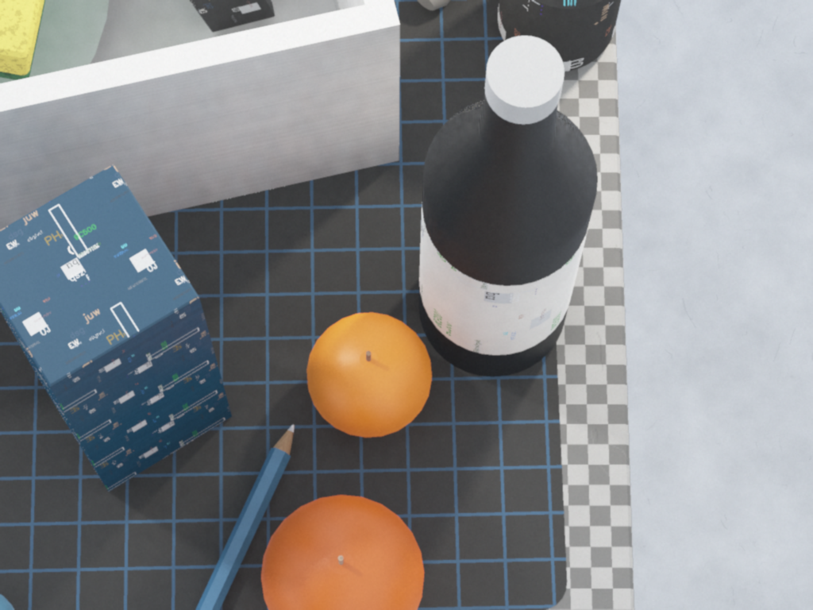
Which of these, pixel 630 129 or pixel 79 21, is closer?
pixel 79 21

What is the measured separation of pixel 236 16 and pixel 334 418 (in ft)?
0.75

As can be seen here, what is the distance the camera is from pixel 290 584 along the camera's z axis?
1037mm

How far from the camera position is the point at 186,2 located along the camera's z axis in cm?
119.3

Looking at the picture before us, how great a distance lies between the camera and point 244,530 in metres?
1.10

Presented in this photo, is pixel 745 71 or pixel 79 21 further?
pixel 745 71

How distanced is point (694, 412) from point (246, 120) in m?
0.92

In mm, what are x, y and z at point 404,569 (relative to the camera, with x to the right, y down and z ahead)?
(-1, 124, 1043)

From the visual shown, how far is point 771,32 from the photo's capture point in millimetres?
2013

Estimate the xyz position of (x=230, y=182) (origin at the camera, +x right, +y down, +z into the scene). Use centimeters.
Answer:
(-9.0, -6.3, 114.2)

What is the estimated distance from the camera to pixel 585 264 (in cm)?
115.3

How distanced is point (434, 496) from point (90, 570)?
6.89 inches

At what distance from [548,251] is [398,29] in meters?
0.13

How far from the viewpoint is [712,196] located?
77.39 inches

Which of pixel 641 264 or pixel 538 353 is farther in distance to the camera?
pixel 641 264

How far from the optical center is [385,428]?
1090 mm

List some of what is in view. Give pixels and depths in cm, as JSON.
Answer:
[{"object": "box", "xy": [110, 327], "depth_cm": 93.3}]

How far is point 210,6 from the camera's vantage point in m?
1.15
